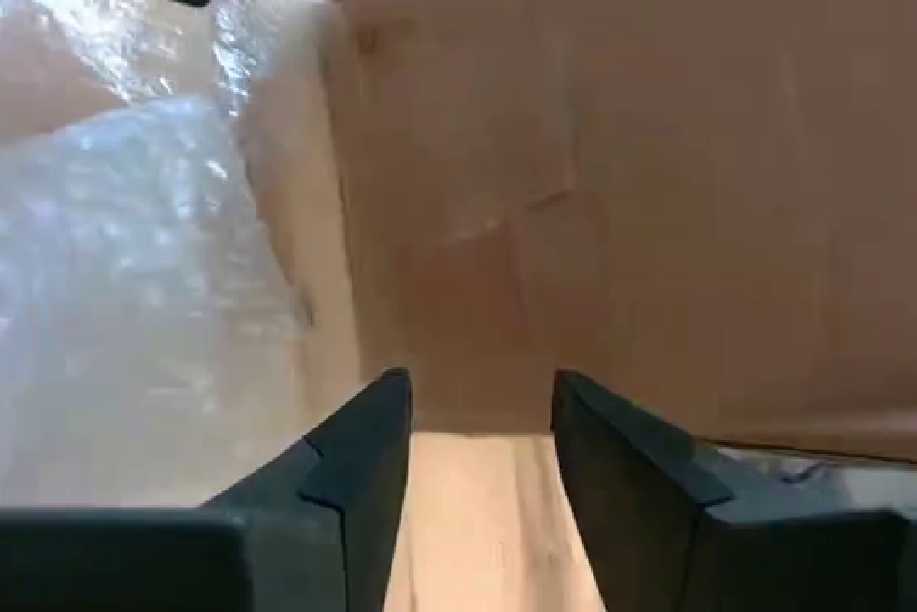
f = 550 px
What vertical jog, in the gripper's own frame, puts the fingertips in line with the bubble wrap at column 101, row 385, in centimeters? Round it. You'd move 5 cm down.
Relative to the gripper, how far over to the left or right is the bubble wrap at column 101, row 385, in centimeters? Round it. 15 cm to the left, more or less.
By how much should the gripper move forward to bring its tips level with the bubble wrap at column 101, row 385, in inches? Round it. 4 in more.
